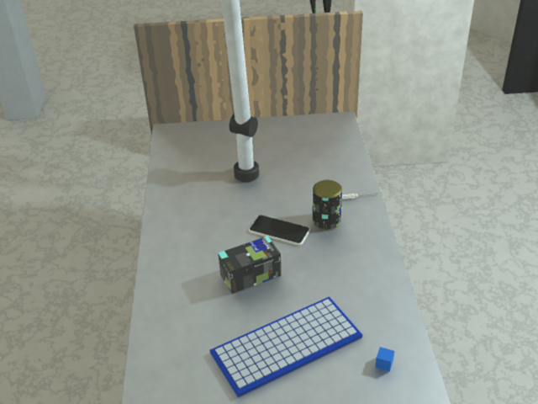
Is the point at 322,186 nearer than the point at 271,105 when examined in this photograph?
Yes

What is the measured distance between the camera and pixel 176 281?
5.291ft

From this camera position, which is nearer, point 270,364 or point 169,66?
point 270,364

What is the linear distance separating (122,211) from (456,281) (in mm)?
1387

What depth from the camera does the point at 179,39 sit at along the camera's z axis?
2000 millimetres

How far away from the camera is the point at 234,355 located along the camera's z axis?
1.41 metres

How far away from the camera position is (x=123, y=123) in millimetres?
3441

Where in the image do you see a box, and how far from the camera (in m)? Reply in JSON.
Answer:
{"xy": [250, 264], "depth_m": 1.546}

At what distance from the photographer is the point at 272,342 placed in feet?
4.72

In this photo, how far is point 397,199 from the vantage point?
2891 mm

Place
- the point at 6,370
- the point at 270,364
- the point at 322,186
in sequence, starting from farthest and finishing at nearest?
the point at 6,370, the point at 322,186, the point at 270,364

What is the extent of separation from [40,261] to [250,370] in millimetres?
1536

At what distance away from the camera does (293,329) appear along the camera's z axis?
1.47m

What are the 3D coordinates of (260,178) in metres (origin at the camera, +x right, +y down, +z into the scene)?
(-0.025, -0.065, 1.924)

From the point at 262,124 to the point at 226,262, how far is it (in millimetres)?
715

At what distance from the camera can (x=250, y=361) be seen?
4.594ft

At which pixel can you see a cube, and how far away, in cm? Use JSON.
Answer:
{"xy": [384, 358], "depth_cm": 137.7}

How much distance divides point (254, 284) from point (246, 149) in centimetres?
43.1

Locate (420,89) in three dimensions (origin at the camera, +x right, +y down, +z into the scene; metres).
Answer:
(0.635, -0.470, 2.844)
